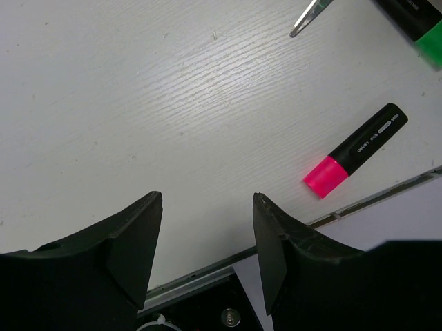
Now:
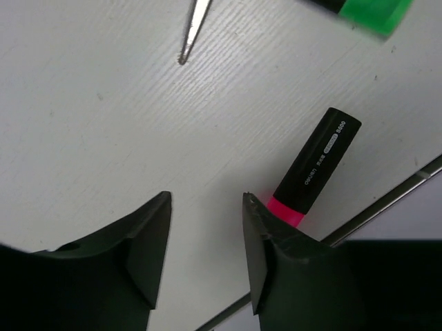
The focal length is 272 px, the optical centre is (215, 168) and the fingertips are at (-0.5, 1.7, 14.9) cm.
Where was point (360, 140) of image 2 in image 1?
[399, 134]
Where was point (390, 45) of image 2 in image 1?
[439, 76]
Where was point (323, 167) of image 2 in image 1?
[373, 143]
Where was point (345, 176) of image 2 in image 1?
[381, 159]
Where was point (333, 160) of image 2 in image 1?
[380, 141]
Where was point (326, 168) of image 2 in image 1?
[374, 146]
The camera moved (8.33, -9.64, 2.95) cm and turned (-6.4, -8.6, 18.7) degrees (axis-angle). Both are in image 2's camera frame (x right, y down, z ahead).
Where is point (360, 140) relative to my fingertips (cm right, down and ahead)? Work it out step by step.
Same point in image 1: (399, 134)
Lens distortion: small
With the camera's turn undone = (399, 134) rotated by (6.4, 8.6, -18.7) degrees = (443, 22)
Parallax in y = 22 - 140 = -118 px
Pixels from centre = 22 - 168 = -146 px
Depth = (focal length · move down - pixels from centre · move ahead) / parallax = (272 · (-9.64) - (-146) · 2.95) / (-118) = (-2622.08 - (-430.7)) / (-118) = -2191.38 / (-118) = 18.6 cm
Right of the camera = (x - centre x) · depth / focal length = (360 - 215) · 18.6 / 272 = 9.9 cm
Down from the camera = (y - centre y) · depth / focal length = (140 - 168) · 18.6 / 272 = -1.9 cm
From the fingertips = (right, down, depth) - fingertips = (9.9, -1.9, 18.6) - (-0.5, 1.7, 14.9) = (10.4, -3.6, 3.7) cm
Would closing now pinch that exact spot? no
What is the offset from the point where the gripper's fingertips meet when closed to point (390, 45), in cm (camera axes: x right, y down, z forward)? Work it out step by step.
Same point in image 1: (439, 76)
Lens distortion: small
With the camera's turn undone = (439, 76) rotated by (6.4, 8.6, -18.7) degrees = (477, -67)
Parallax in y = -67 - 45 = -112 px
Pixels from centre = -67 - 168 = -235 px
Depth = (focal length · move down - pixels from centre · move ahead) / parallax = (272 · (-9.64) - (-235) · 2.95) / (-112) = (-2622.08 - (-693.25)) / (-112) = -1928.83 / (-112) = 17.2 cm
Right of the camera ≈ 11.2 cm
Down from the camera ≈ -7.9 cm
From the fingertips = (right, down, depth) - fingertips = (11.2, -7.9, 17.2) - (-0.5, 1.7, 14.9) = (11.7, -9.6, 2.3) cm
Would closing now pinch that exact spot? no
